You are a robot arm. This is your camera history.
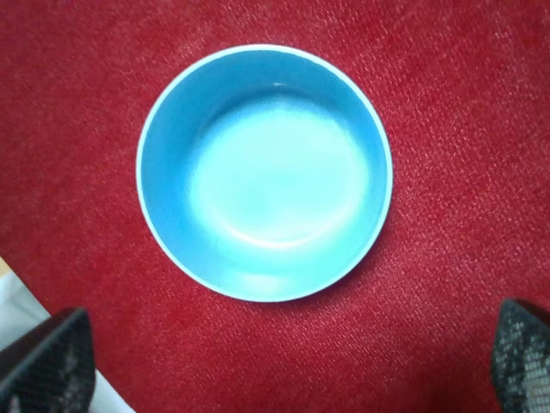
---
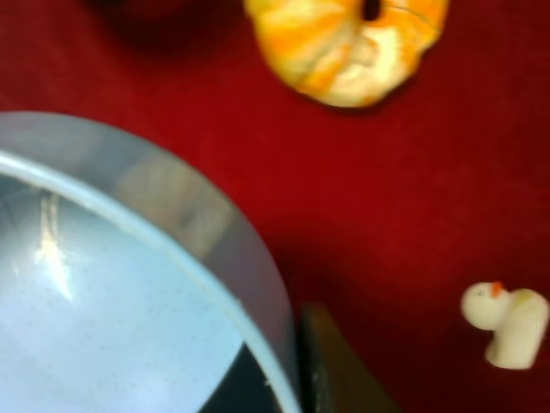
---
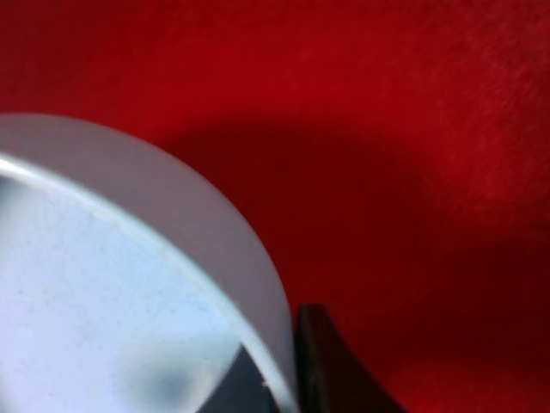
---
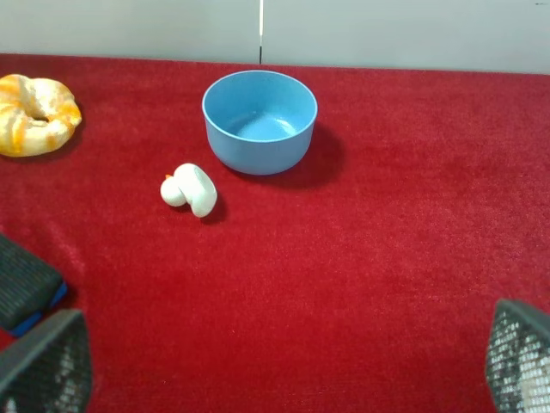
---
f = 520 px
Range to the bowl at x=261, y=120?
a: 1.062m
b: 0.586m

b

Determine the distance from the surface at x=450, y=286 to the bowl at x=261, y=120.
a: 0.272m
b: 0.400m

a

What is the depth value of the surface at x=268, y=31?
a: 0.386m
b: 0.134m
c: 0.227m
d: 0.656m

d

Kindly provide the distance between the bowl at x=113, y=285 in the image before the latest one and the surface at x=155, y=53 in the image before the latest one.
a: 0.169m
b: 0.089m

b

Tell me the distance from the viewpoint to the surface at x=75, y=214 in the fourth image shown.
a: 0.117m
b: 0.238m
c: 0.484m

c

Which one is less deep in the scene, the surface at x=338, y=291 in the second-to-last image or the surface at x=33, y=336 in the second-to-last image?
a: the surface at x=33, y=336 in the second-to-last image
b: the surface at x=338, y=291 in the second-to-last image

a

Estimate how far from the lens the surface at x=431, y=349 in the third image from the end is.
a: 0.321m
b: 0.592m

a

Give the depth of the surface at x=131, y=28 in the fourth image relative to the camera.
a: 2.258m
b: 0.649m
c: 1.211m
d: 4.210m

b

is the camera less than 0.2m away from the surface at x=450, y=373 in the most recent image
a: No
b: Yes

a

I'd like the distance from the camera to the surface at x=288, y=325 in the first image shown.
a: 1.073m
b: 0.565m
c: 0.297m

c

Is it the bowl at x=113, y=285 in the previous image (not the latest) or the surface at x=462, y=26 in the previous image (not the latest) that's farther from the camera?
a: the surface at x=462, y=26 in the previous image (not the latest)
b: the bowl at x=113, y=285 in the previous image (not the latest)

a

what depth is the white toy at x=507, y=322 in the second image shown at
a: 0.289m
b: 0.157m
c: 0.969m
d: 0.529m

a

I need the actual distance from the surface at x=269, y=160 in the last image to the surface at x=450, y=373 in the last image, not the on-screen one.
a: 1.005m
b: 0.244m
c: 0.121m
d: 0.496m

b

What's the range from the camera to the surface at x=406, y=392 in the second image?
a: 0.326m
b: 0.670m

a

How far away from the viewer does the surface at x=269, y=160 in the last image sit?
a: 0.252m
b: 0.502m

b

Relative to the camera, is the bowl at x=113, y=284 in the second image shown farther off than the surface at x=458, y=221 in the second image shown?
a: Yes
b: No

b

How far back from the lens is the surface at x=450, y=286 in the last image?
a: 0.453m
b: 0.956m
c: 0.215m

a

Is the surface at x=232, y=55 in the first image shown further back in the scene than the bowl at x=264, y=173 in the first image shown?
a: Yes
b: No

b

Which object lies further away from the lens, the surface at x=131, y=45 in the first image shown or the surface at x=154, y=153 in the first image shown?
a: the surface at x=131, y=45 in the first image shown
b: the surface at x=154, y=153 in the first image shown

a

